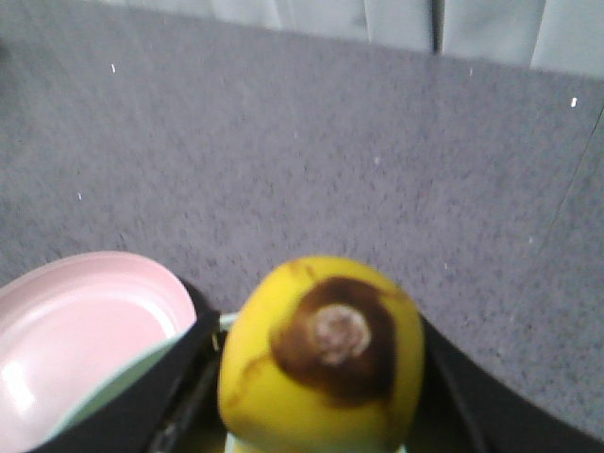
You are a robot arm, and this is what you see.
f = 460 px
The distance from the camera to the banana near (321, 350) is 0.076 m.
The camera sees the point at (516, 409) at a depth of 0.070 m.
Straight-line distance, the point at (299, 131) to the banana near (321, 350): 0.423 m.
